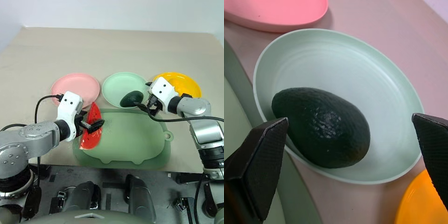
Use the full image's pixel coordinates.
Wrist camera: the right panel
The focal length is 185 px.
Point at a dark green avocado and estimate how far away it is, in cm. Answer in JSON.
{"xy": [323, 128], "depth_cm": 12.8}
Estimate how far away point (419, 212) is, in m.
0.157
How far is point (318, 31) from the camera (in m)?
0.223
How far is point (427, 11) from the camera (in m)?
0.535
